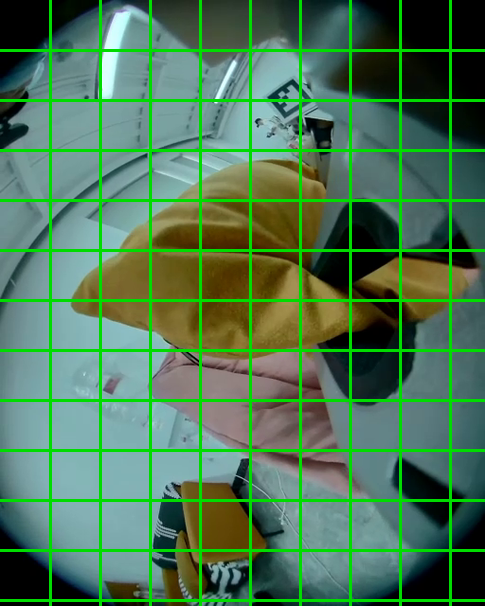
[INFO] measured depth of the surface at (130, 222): 123.6cm
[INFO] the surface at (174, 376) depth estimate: 36.1cm
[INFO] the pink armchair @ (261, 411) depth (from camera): 23.7cm
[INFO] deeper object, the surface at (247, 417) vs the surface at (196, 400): The surface at (196, 400)
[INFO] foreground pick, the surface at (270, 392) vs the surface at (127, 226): The surface at (270, 392)
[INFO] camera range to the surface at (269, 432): 19.0cm
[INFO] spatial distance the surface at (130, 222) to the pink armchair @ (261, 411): 194.5cm
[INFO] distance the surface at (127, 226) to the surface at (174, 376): 167.4cm
